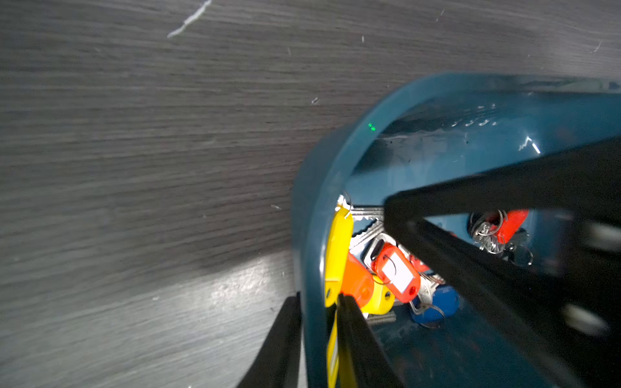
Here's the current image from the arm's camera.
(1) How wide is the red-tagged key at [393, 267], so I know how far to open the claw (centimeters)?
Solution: 2.0cm or so.
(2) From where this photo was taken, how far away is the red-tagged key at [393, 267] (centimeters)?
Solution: 12.7cm, roughly.
